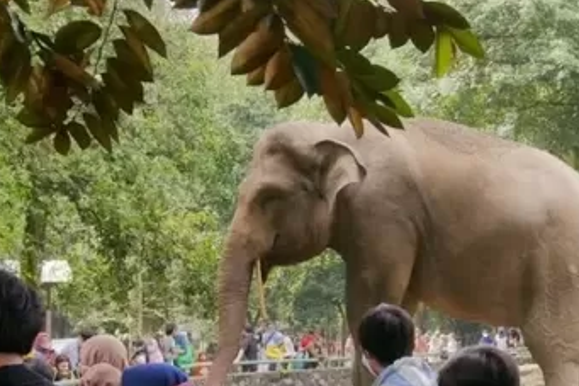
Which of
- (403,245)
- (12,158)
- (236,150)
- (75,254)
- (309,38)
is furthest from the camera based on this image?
(236,150)

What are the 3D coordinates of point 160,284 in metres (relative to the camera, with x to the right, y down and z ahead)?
(-2.05, 1.46, 20.80)

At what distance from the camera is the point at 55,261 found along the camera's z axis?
20417 mm

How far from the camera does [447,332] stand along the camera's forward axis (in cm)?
3435

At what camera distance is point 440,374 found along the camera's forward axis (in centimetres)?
298

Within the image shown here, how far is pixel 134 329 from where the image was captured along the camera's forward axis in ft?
82.3

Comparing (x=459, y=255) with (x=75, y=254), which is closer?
(x=459, y=255)

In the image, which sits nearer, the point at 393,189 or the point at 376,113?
the point at 376,113

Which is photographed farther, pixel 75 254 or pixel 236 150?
pixel 236 150

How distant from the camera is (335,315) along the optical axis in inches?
1505

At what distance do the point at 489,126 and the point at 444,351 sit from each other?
7.31 m

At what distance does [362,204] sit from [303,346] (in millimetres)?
23401

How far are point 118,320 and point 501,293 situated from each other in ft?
59.4

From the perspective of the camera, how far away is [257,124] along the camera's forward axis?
112ft

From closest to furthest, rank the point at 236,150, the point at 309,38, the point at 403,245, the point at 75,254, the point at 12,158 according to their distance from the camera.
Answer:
the point at 309,38 < the point at 403,245 < the point at 12,158 < the point at 75,254 < the point at 236,150

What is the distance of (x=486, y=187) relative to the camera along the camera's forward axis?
300 inches

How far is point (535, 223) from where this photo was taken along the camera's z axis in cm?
748

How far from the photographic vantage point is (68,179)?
17.0m

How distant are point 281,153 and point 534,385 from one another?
26.8ft

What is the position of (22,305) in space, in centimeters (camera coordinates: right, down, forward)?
(-54, 23, 265)

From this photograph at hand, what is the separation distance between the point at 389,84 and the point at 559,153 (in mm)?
15888

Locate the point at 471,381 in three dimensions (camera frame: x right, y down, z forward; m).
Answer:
(0.40, 0.42, 2.86)

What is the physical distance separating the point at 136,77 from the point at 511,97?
1486 centimetres
